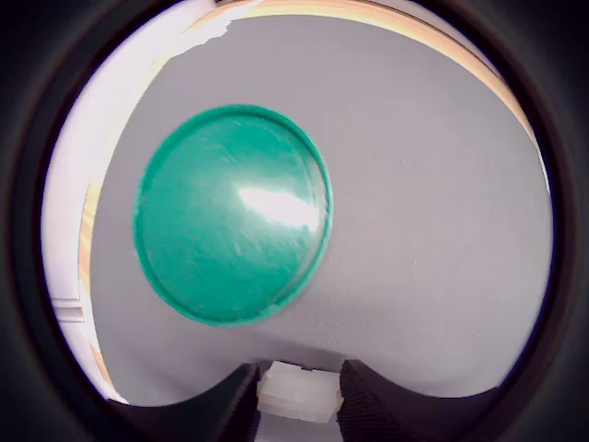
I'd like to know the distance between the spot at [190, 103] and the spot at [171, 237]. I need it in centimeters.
6.8 cm.
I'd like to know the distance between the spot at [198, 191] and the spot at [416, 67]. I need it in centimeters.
12.6 cm.
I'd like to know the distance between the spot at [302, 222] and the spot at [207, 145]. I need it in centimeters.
5.0 cm.
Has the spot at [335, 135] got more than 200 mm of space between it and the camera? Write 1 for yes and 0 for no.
0
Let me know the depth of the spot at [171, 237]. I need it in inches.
3.7 in.
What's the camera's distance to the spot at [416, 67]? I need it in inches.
3.6 in.
